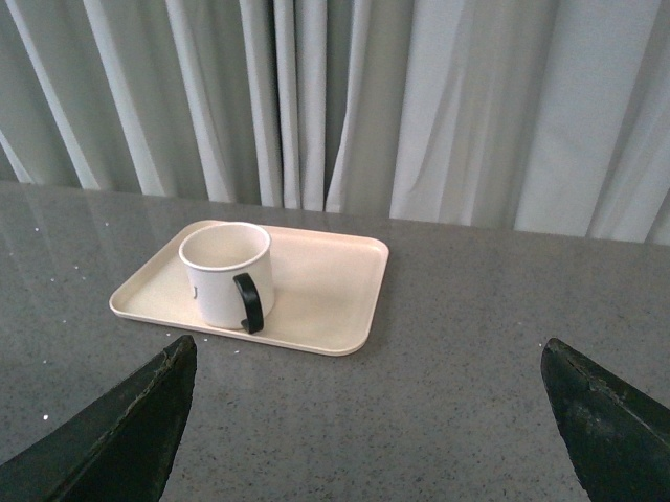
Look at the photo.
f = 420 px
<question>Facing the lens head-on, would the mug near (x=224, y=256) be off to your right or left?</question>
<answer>right</answer>
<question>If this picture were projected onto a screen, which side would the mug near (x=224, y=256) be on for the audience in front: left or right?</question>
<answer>left</answer>
